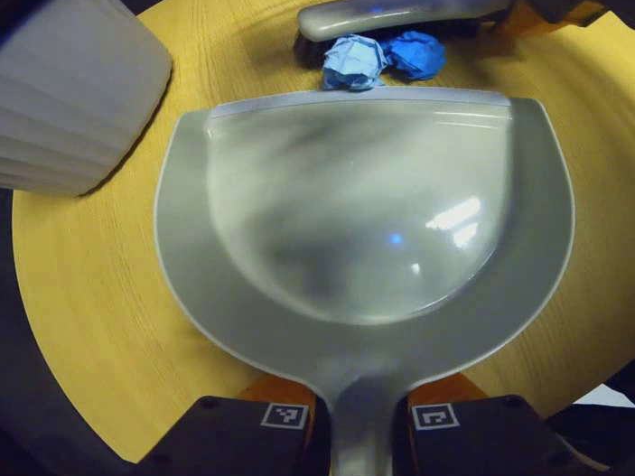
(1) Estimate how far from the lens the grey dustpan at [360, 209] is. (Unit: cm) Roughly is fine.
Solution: approximately 13 cm
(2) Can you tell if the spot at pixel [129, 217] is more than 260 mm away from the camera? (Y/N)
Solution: N
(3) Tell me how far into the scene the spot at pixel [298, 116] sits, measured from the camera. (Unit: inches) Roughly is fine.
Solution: approximately 5 in
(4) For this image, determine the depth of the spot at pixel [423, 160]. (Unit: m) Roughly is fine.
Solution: approximately 0.13 m
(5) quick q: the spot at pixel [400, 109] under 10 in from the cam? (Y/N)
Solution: Y
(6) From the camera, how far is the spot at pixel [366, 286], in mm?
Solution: approximately 130 mm
